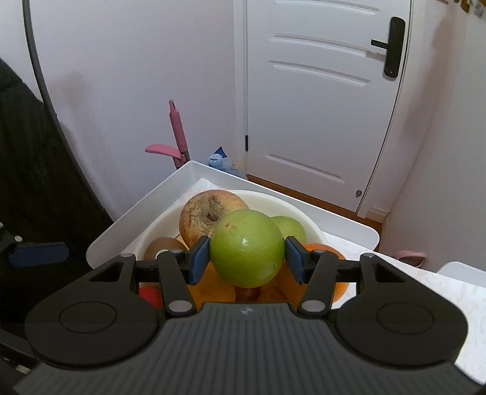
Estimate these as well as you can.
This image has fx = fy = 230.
**How far should the jaws open to grab the green apple at (248, 252)?**
4.3 centimetres

**What's the camera depth reading for the white bowl at (292, 210)?**
24.7 centimetres

**depth from camera for the green apple at (248, 252)**
11.6 centimetres

